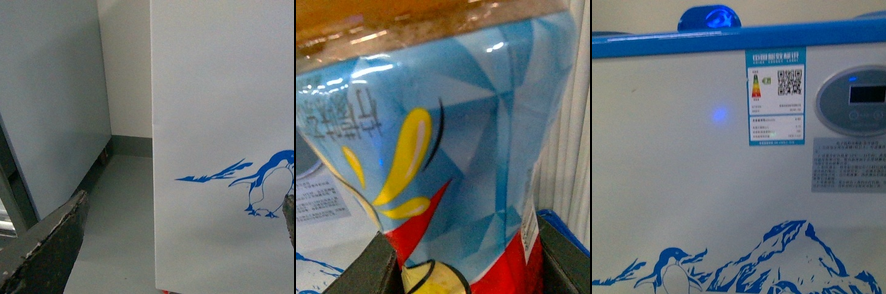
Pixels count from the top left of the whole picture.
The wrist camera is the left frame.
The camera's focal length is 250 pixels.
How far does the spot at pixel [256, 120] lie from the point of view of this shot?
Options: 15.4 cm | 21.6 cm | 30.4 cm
30.4 cm

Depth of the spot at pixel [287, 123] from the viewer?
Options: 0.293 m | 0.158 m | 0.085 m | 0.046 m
0.293 m

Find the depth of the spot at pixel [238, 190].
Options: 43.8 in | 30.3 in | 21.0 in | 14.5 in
14.5 in

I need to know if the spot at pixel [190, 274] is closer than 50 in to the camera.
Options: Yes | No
Yes

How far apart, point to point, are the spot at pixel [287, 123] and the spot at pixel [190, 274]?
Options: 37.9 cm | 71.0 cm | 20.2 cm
37.9 cm

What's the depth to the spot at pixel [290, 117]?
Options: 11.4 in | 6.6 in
11.4 in

